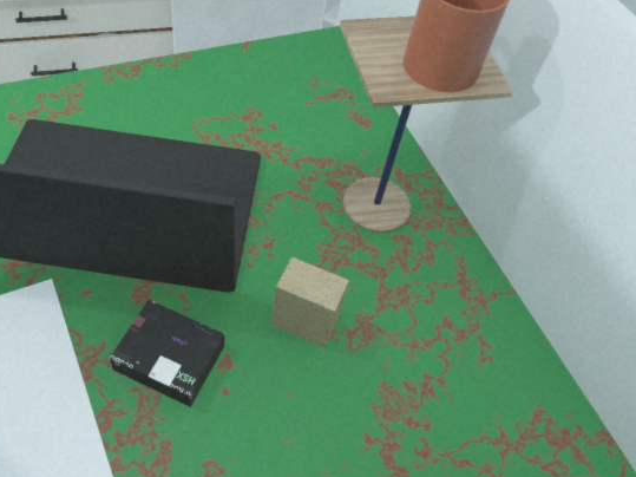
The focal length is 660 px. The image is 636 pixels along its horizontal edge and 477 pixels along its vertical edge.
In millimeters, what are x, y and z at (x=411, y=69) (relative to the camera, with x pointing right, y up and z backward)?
(87, 159, -625)

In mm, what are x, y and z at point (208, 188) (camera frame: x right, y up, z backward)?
(-136, 62, -813)

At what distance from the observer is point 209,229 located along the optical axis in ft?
1.999

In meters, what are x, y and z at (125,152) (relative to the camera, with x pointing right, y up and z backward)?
(-0.246, 0.110, -0.830)

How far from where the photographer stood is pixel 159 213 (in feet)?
1.939

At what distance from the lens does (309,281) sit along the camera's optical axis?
0.671 m

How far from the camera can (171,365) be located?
652 mm

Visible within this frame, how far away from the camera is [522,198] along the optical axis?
741 millimetres

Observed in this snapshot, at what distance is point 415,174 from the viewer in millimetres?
886

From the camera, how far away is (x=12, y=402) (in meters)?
0.636

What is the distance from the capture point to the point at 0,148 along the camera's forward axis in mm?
824

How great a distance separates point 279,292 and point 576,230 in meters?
0.300

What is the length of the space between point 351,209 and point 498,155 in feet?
0.603

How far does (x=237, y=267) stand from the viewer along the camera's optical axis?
75.1 cm
